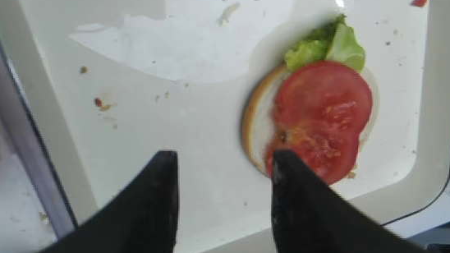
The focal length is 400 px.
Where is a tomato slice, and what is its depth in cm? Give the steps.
Pixel: (323, 102)
Opposite edges: (273, 113), (362, 130)
Size in pixels = sqrt((362 - 273)^2 + (130 - 113)^2) = 91 px
Real size: about 5.4 cm
Distance = focal length * real size / size in pixels = 400 * 5.4 / 91 = 23.7 cm
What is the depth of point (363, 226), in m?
0.08
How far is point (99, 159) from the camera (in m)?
0.23
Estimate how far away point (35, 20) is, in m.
0.19
